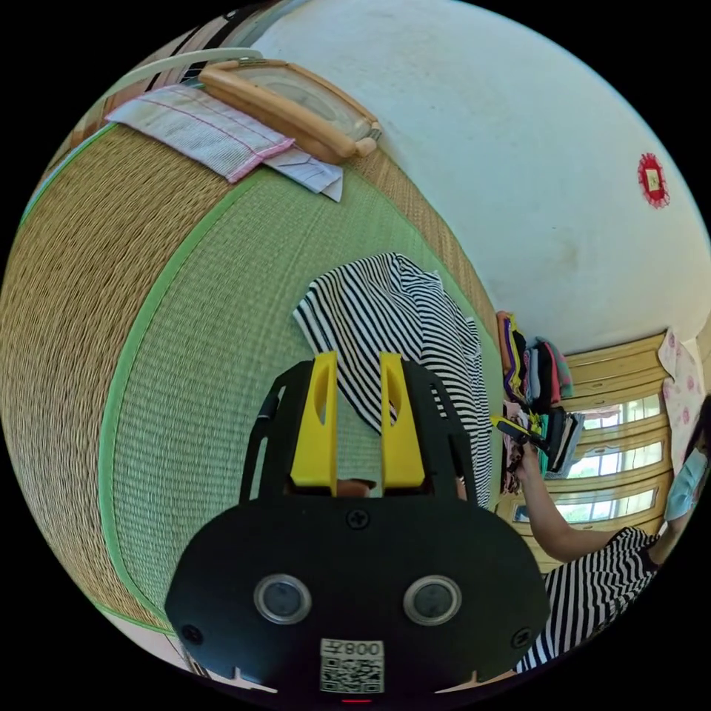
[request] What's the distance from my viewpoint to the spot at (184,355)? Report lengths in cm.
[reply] approximately 12.2 cm
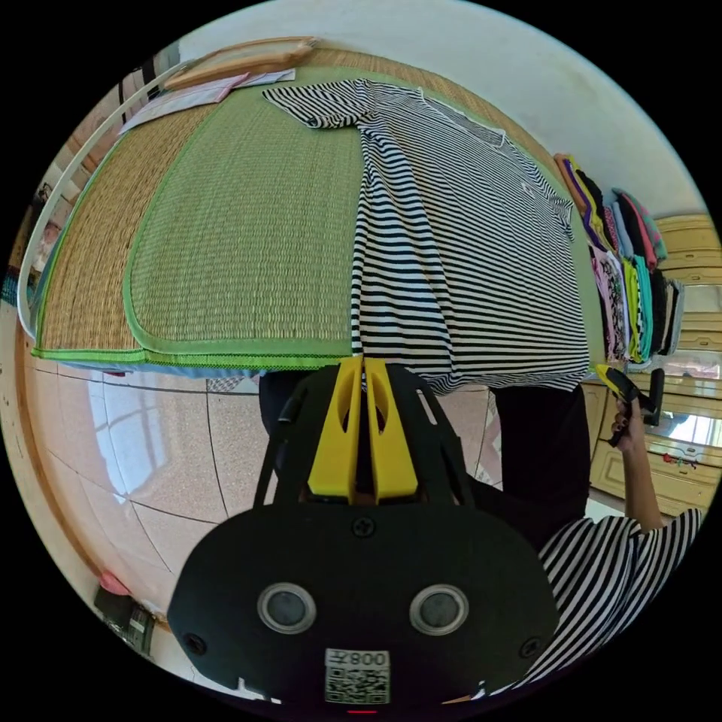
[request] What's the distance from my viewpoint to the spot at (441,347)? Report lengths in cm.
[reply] approximately 21.8 cm
